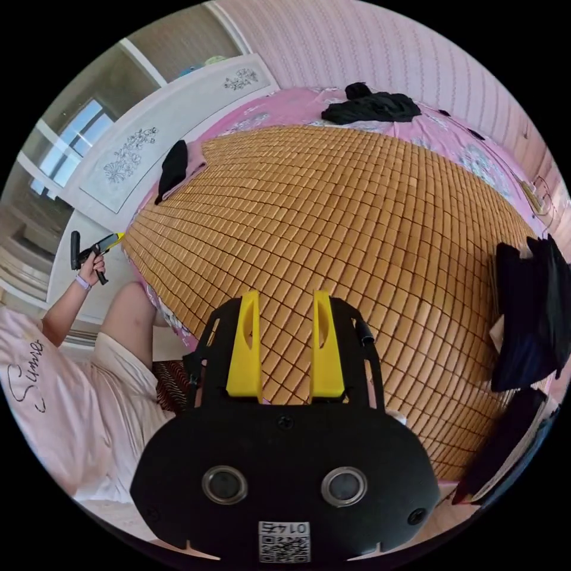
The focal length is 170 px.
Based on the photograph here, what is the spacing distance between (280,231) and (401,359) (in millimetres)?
310

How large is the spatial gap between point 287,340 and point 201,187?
573 millimetres

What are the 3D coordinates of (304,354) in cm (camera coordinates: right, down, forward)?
(2.8, 9.8, 24.3)

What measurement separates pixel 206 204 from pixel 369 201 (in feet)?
1.450

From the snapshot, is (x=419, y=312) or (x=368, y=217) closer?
(x=419, y=312)

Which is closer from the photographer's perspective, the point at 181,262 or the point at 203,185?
the point at 181,262

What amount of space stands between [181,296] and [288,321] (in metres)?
0.264

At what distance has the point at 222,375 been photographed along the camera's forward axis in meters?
0.063

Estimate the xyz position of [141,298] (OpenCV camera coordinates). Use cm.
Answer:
(-47.7, 2.6, 42.7)

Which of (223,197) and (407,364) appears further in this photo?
(223,197)

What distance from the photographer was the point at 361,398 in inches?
2.12

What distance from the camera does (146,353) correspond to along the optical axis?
0.358 m

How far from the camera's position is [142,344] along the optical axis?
0.357m

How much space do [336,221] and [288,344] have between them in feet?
0.798

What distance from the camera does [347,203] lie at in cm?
30.6

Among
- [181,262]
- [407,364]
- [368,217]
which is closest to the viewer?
[407,364]

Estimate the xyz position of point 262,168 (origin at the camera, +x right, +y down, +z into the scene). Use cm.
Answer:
(-7.2, -35.7, 40.8)

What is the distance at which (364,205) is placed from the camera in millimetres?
293

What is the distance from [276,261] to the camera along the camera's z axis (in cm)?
30.2

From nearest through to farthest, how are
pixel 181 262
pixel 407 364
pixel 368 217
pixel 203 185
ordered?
pixel 407 364
pixel 368 217
pixel 181 262
pixel 203 185

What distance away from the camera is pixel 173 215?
471 mm

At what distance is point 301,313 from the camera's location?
264mm

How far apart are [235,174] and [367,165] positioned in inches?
15.21
